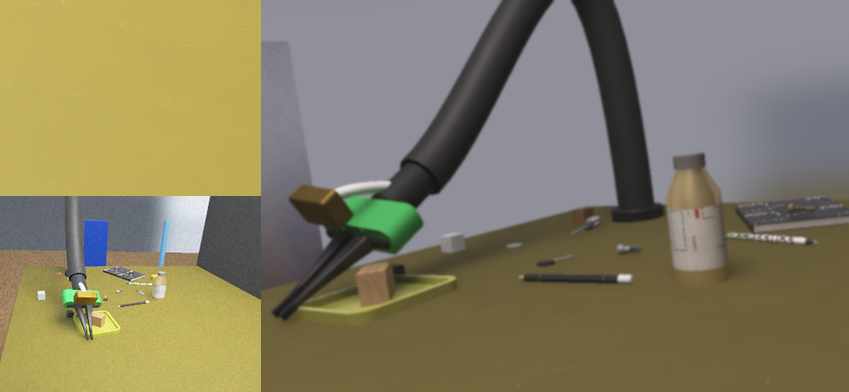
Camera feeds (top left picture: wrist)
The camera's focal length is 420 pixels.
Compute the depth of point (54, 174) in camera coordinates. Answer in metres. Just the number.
0.142

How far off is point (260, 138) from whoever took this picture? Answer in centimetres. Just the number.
19.1

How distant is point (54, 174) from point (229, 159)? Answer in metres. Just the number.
0.072

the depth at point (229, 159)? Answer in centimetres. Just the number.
17.3

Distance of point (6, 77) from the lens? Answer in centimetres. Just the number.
18.2

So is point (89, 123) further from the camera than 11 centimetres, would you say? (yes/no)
Yes

